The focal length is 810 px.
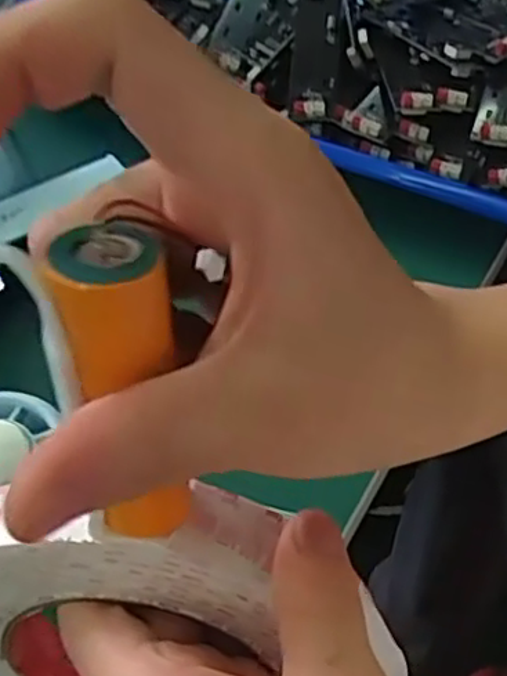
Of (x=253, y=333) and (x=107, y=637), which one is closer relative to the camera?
(x=253, y=333)

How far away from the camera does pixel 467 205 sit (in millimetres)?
397

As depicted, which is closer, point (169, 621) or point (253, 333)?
point (253, 333)

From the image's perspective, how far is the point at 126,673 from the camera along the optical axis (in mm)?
187

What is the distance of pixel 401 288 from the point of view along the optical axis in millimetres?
204

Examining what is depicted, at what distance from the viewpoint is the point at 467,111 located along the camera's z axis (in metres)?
0.423

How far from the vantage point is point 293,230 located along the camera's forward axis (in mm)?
166

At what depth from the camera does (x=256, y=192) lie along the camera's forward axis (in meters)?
0.163

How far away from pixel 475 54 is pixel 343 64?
0.231 feet

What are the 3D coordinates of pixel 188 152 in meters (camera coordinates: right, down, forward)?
(-0.011, -0.034, 0.163)

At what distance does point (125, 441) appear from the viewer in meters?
0.154

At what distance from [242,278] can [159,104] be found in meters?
0.035

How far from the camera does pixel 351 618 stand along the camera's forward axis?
18.4cm

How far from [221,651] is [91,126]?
292 mm

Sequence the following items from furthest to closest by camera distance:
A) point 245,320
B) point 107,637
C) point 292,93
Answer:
1. point 292,93
2. point 107,637
3. point 245,320

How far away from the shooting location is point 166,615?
0.214m

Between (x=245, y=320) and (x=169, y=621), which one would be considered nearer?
(x=245, y=320)

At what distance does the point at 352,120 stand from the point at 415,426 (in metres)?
0.250

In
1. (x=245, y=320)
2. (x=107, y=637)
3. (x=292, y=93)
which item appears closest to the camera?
(x=245, y=320)

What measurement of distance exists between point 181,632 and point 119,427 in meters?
0.085

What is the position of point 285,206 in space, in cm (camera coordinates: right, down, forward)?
(0.7, -2.5, 16.5)

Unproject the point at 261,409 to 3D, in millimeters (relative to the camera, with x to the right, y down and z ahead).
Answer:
(2, 15, 170)

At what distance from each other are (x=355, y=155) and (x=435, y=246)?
62 mm
